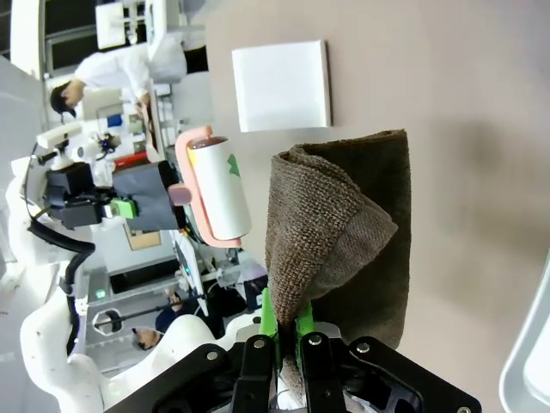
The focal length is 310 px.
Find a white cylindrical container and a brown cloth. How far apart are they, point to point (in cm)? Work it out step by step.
White cylindrical container: pixel (210, 155), depth ≈ 31.2 cm
Brown cloth: pixel (339, 238), depth ≈ 11.1 cm
Gap in the image plane ≈ 11.1 cm
Depth gap = 31.2 − 11.1 = 20.1 cm
Total distance = √(gap in the image plane² + depth gap²) = √(11.1² + 20.1²) = 23.0 cm
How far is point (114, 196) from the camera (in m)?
0.392
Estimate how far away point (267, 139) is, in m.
0.541
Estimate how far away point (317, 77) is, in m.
0.346
